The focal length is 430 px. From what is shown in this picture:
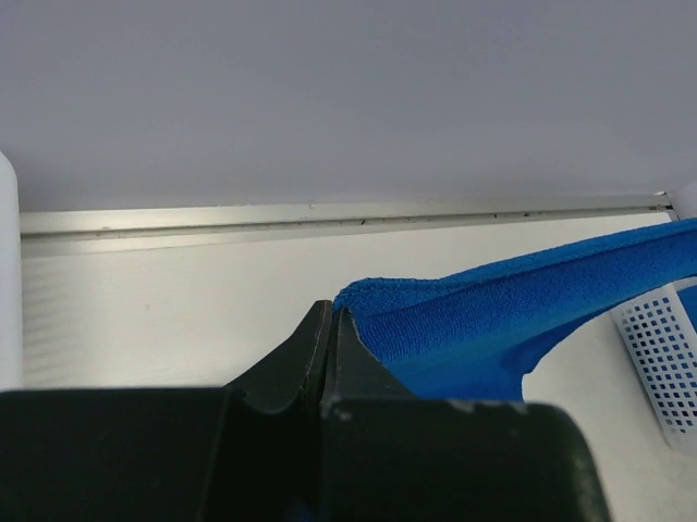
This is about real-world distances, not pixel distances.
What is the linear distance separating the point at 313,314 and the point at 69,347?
1.000 ft

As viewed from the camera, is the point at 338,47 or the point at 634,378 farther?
the point at 634,378

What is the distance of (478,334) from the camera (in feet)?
0.626

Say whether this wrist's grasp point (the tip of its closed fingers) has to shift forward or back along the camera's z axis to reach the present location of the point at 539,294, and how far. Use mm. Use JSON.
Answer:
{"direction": "forward", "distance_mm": 59}

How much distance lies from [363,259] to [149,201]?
22.1 cm

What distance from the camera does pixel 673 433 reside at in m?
0.501

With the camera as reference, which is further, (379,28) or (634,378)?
(634,378)

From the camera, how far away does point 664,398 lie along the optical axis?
50.4cm

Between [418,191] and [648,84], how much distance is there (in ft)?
0.802

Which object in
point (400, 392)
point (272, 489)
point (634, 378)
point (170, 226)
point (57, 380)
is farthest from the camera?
point (634, 378)

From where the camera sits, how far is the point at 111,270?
0.375m

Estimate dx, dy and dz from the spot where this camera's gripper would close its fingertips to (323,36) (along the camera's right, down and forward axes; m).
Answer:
(-0.009, -0.160, 0.115)

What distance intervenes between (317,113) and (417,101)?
83 mm

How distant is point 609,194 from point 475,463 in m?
0.784

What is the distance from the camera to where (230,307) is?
0.399m

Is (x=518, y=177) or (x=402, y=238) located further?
(x=518, y=177)

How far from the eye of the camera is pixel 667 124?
0.491 m

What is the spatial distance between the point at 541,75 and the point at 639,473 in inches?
17.95

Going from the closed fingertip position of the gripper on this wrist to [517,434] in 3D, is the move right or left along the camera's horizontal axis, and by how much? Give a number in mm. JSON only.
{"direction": "right", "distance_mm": 17}

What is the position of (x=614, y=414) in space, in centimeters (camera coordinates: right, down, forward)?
(32.1, 17.8, 50.7)

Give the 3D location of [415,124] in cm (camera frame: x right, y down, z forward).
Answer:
(6.1, -12.6, 38.0)

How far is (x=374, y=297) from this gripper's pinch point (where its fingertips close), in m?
0.019

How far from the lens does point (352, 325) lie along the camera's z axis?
0.118 meters

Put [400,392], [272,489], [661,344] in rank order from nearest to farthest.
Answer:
[272,489] < [400,392] < [661,344]

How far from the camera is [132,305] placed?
37.0cm

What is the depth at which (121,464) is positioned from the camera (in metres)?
0.030

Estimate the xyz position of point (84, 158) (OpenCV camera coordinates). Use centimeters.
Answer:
(-20.2, -8.3, 32.6)
